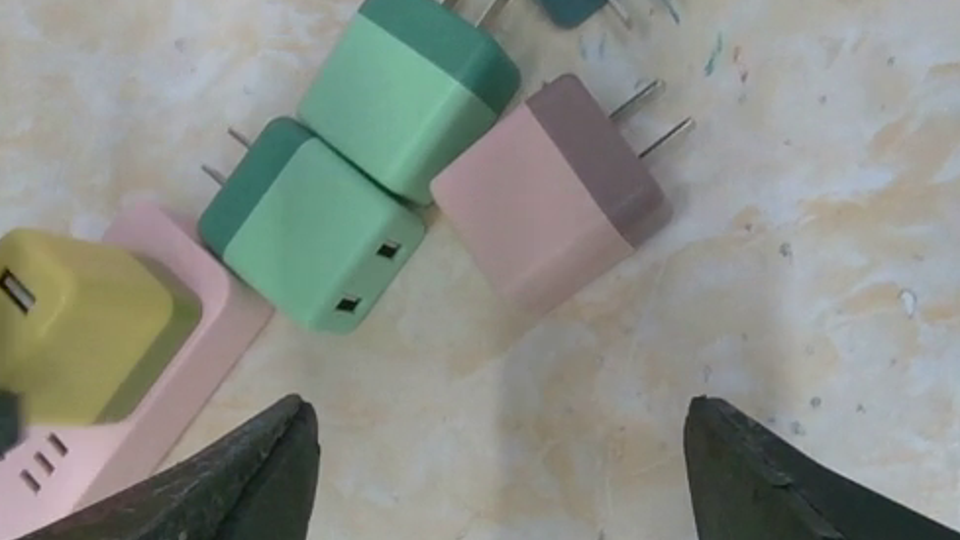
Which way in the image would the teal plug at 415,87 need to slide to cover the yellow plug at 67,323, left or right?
left
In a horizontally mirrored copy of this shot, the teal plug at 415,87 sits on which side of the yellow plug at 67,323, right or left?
left
